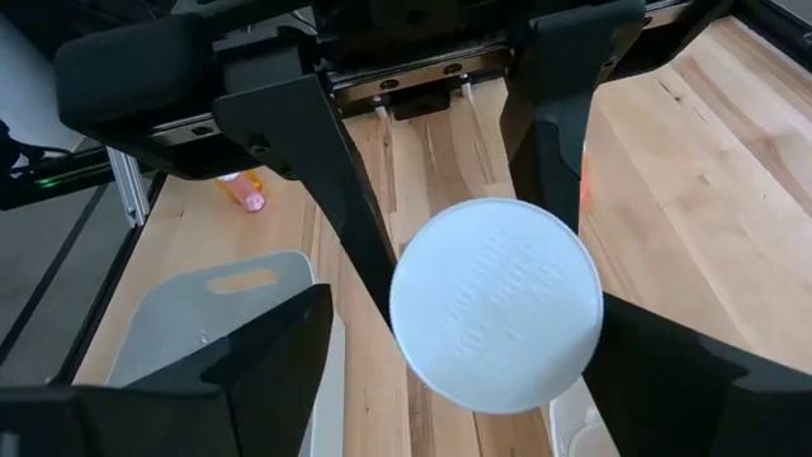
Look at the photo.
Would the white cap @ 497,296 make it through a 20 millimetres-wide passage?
no
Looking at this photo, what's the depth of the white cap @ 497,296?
Estimated at 8.5 centimetres.
